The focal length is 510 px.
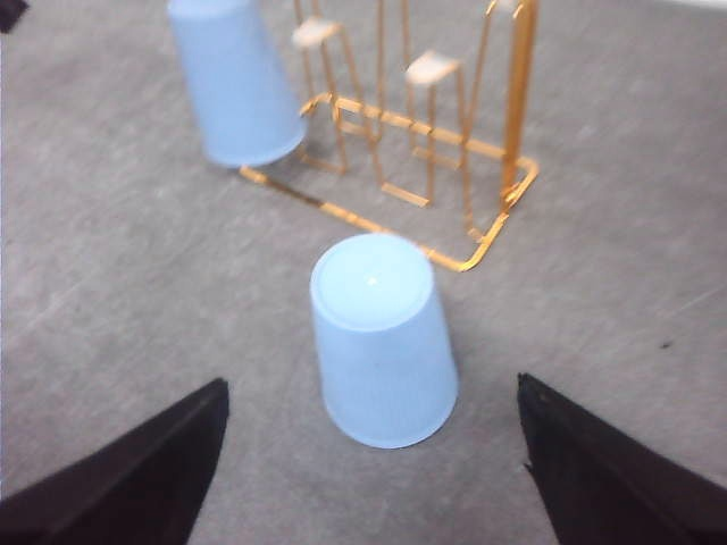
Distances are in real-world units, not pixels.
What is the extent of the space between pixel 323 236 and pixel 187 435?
0.986 feet

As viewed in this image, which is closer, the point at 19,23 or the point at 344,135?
the point at 344,135

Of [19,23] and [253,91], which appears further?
[19,23]

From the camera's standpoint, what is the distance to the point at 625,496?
3.19 inches

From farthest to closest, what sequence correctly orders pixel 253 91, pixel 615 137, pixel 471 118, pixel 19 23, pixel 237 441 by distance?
pixel 19 23 → pixel 471 118 → pixel 615 137 → pixel 253 91 → pixel 237 441

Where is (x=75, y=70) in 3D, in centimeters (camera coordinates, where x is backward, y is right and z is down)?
(-58.3, -33.7, -22.7)

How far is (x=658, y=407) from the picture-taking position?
293 mm

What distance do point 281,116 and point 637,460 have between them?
1.141 feet

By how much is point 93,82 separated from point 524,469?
1.882 feet

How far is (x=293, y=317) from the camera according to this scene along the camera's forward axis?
0.354m

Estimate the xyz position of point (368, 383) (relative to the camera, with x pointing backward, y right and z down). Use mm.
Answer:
(-249, -2, 54)

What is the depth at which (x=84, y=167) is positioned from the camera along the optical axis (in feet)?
1.558

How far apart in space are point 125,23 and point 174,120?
241 mm

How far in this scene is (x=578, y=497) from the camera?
96mm

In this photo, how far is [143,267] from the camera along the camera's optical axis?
15.51 inches

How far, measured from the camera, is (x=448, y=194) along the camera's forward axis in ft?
1.345

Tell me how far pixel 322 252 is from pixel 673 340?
0.239m

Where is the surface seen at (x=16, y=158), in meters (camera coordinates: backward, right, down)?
(-0.493, -0.342, -0.108)

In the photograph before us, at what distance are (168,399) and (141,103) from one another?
343 mm

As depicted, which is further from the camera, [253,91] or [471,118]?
[471,118]

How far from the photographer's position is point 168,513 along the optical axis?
9.4cm

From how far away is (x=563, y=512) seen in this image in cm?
10.2

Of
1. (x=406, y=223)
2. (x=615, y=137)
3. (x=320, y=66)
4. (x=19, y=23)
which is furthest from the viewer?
(x=19, y=23)
